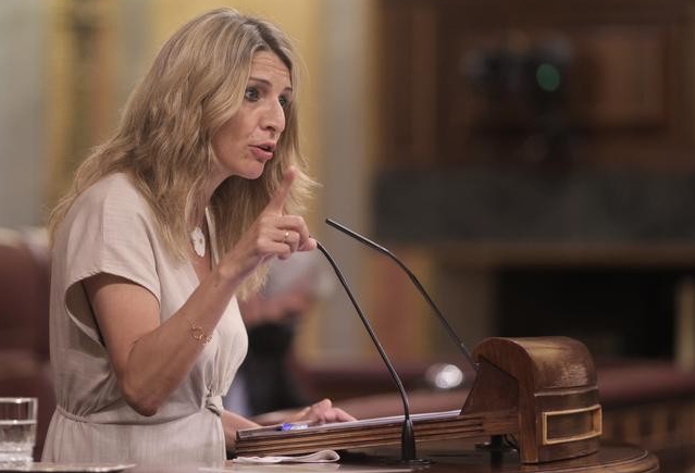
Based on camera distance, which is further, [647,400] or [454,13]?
[454,13]

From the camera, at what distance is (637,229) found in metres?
14.4

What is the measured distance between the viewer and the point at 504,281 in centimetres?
1539

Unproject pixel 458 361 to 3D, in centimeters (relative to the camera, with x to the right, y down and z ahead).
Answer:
(42, 47, 1231)

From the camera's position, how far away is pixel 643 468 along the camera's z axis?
179 inches

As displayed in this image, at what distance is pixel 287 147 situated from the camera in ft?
16.9

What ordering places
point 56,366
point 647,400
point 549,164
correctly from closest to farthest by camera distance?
point 56,366 → point 647,400 → point 549,164

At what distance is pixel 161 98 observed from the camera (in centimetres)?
478

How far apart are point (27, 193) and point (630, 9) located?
277 centimetres

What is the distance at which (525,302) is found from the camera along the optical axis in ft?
50.6

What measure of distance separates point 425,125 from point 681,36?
4.00 feet

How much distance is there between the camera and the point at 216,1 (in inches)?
593

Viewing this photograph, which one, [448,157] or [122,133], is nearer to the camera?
[122,133]

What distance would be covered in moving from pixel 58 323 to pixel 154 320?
0.27 metres

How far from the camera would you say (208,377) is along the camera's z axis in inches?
186

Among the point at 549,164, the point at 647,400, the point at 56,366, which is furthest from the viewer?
the point at 549,164

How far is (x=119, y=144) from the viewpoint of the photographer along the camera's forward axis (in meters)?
4.83

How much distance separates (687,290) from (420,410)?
7971 mm

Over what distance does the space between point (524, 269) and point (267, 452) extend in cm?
1070

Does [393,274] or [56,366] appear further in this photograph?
[393,274]

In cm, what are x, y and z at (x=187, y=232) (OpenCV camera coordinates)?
(-24, -1, 483)

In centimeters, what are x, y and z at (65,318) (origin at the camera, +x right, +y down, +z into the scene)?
(-40, 12, 463)

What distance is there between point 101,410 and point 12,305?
4512mm
